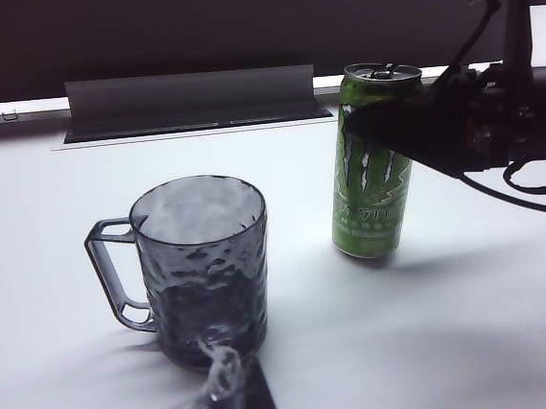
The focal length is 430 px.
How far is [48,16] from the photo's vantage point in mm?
583

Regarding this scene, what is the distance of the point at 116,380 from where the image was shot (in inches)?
10.54

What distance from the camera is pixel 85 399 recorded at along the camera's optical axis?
0.843 feet

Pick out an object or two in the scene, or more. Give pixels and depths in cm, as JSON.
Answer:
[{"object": "dark hammered cup", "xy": [203, 257], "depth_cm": 22.5}, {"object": "can", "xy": [368, 202], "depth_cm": 32.3}]

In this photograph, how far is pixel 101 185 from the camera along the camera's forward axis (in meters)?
0.471

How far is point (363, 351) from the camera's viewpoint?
0.281 meters

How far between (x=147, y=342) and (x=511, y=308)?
254mm

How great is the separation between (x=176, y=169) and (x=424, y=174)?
0.282m

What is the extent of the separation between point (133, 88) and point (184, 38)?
0.104 meters

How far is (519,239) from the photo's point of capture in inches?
14.92

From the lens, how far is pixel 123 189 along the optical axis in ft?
1.522

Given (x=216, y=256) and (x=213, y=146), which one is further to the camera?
(x=213, y=146)

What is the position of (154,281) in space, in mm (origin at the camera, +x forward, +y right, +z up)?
(243, -66, -43)

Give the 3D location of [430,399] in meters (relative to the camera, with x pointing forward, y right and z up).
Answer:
(0.252, 0.090, -0.112)

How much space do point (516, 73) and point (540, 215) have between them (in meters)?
0.215

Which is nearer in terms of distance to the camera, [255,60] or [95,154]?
[95,154]

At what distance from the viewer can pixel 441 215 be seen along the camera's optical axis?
0.413 metres

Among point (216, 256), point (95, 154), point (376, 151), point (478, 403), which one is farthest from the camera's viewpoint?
point (95, 154)
